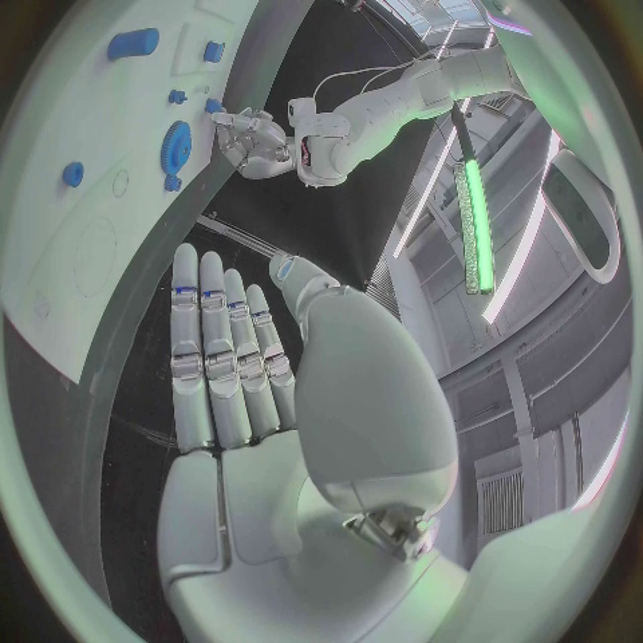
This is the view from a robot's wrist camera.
Between the point at x=342, y=252 and the point at x=193, y=186, how far is it?
a. 1.619 m
b. 1.054 m
c. 2.488 m
d. 0.686 m
Answer: b
Between the point at x=413, y=154 and the point at x=415, y=287, how far is it?
a. 0.520 m
b. 1.177 m
c. 1.770 m
d. 0.782 m
Answer: c
Between the point at x=389, y=194 and the point at x=162, y=342, how far is it?
a. 1.421 m
b. 2.899 m
Answer: a
